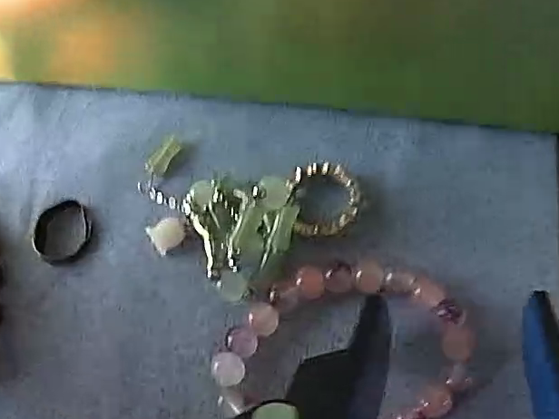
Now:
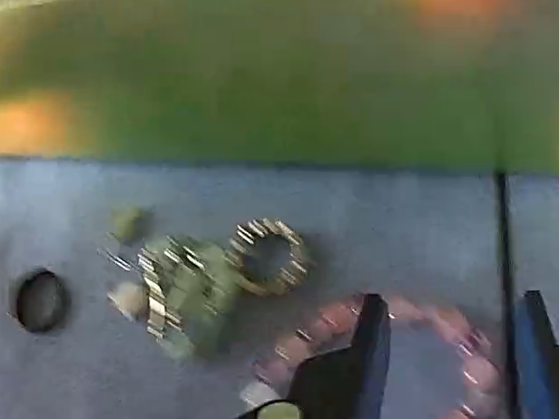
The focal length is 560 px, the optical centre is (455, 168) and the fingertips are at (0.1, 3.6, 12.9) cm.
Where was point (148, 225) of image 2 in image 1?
[190, 160]
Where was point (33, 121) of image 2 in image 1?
[71, 44]
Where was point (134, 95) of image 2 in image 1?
[181, 22]
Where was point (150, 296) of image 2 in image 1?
[189, 232]
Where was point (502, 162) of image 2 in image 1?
out of view
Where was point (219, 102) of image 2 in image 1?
[271, 35]
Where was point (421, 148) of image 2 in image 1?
[480, 104]
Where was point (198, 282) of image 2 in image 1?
[254, 217]
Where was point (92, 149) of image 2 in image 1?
[131, 78]
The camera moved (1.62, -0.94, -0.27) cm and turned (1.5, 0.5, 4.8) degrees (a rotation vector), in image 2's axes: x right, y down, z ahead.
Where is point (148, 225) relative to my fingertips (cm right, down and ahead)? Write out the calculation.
Match in image 1: (190, 160)
Lens distortion: too large to triangulate
Depth ≈ 15.8 cm
Right of the camera ≈ -9.7 cm
Down from the camera ≈ 1.8 cm
Offset = (right, down, depth) − fingertips = (-9.7, 1.8, 15.8) − (0.1, 3.6, 12.9) = (-9.8, -1.8, 2.9) cm
Between the fingers? no
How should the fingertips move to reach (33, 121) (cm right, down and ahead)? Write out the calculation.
Match in image 1: (71, 44)
Lens distortion: too large to triangulate
Depth ≈ 14.7 cm
Right of the camera ≈ -14.1 cm
Down from the camera ≈ -1.6 cm
Offset = (right, down, depth) − fingertips = (-14.1, -1.6, 14.7) − (0.1, 3.6, 12.9) = (-14.2, -5.2, 1.8) cm
Between the fingers? no
